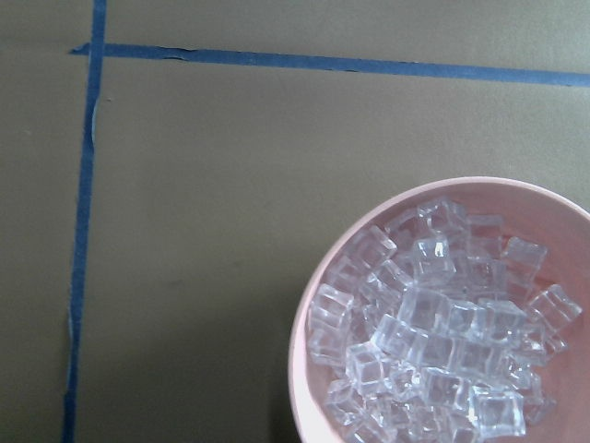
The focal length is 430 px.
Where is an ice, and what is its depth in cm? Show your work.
Position in the image: (443, 388)
Endpoints: (423, 384), (468, 393)
Apparent span = √((468 - 423)² + (393 - 384)²) = 46 px
Actual span ≈ 2.9 cm
Distance from the camera = focal length · actual span / apparent span = 430 · 2.9 / 46 = 27.1 cm
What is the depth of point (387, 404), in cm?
26.7
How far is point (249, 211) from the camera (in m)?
0.322
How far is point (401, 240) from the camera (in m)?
0.269
